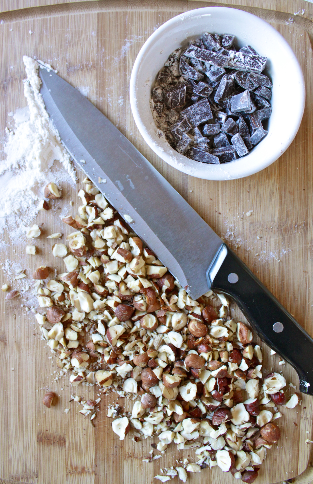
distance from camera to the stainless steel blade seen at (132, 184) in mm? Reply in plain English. I'd say 292 mm.
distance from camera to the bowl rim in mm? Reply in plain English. I'd say 273 mm.
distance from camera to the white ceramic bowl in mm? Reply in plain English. I'd say 275 mm.
